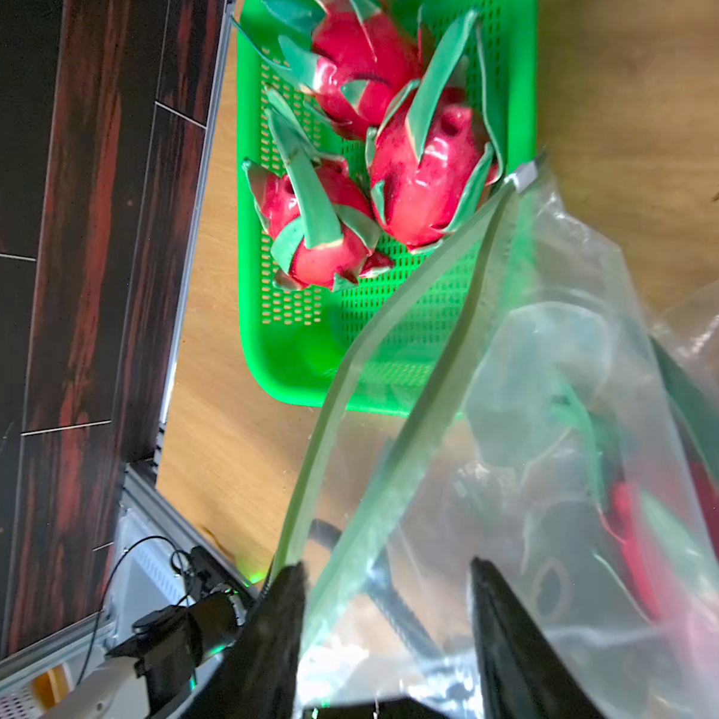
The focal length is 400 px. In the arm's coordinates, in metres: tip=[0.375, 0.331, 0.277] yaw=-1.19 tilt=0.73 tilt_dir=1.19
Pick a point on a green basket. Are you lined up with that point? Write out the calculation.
Green basket: at (292, 350)
Spot straight below the gripper: (561, 429)
Offset right in the image ≈ -0.235 m
Offset up in the image ≈ 0.059 m
Image right, in the arm's axes = (cos(yaw), sin(yaw)) = (cos(-1.19), sin(-1.19)) = (0.372, -0.928)
Image up, in the arm's axes = (-sin(yaw), cos(yaw)) = (0.928, 0.372)
Move = offset right · image right + offset up · image up = -0.235 · (0.372, -0.928) + 0.059 · (0.928, 0.372) = (-0.033, 0.240) m
Goal = tip + move = (0.375, 0.331) + (-0.033, 0.240) = (0.342, 0.571) m
Length of the move = √((-0.033)² + 0.240²) = 0.242 m
Lined up (within 0.02 m)? 0.242 ≥ 0.02, so no
